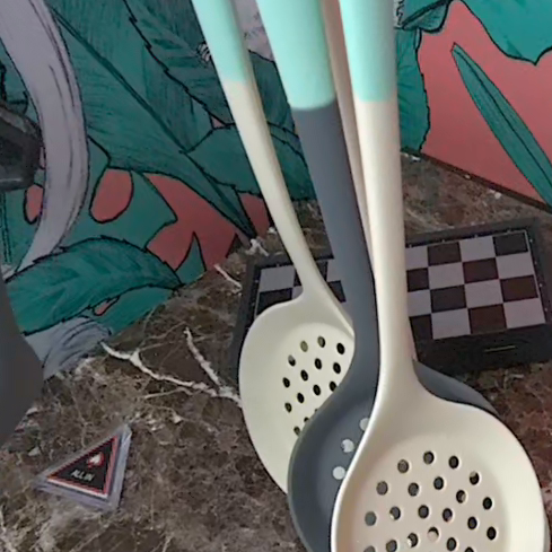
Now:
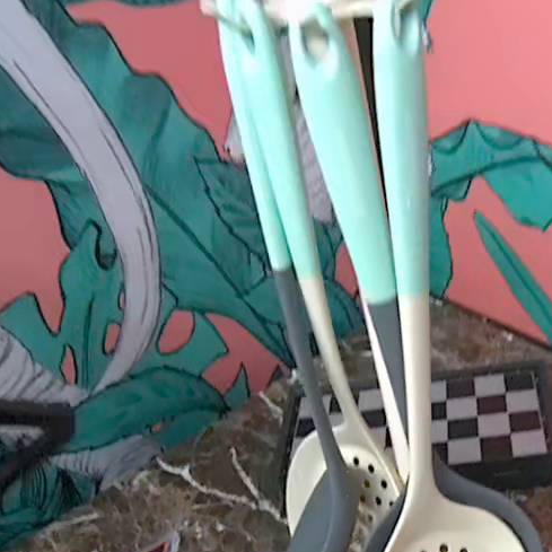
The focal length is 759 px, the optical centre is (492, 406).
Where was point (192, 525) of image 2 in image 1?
[145, 417]
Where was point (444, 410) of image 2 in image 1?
[425, 278]
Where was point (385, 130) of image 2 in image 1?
out of view
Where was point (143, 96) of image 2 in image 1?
out of view
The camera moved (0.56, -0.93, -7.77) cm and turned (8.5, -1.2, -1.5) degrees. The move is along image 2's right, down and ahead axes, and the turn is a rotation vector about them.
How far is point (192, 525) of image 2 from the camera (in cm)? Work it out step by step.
Same point in image 1: (145, 417)
Lens distortion: small, but non-square pixels can throw off triangulation
Depth by eye ≈ 65.5 cm
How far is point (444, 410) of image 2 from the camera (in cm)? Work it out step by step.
Same point in image 1: (425, 278)
Lens distortion: small, but non-square pixels can throw off triangulation
Depth by eye ≈ 68.7 cm
